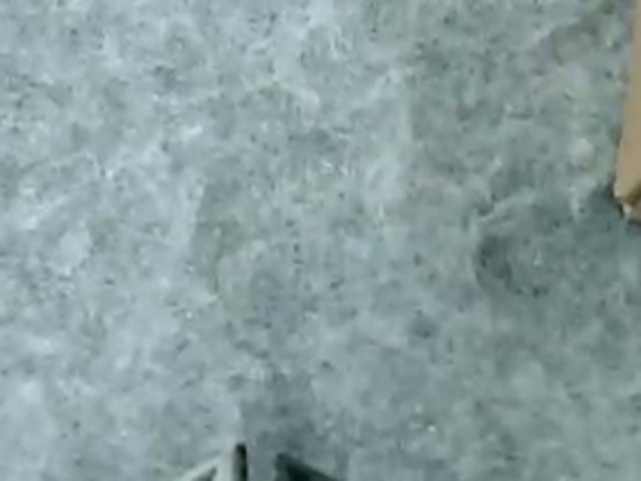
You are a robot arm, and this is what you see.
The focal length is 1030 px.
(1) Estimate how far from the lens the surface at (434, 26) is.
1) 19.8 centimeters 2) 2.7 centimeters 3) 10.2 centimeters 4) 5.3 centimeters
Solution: 1
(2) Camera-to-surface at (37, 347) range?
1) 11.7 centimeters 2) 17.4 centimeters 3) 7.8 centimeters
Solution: 2
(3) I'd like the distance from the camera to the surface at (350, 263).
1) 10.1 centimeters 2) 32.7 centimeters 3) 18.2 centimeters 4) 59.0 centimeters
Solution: 3
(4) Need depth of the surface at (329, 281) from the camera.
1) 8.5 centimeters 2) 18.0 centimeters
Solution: 2
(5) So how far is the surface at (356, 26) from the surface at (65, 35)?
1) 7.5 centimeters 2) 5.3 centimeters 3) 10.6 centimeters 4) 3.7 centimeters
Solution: 2
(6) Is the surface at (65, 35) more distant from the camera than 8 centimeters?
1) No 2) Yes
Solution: 2
